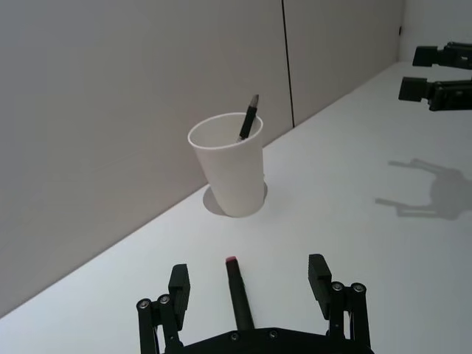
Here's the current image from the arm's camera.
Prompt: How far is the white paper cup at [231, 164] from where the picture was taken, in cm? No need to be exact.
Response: Around 32 cm.

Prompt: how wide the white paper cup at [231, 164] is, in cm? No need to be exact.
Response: Maybe 7 cm.

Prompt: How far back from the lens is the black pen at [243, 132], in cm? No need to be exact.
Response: That's 35 cm.

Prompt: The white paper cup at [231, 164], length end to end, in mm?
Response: Best guess, 127 mm.

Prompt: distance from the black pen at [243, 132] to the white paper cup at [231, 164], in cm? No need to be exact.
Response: Roughly 5 cm in a straight line.

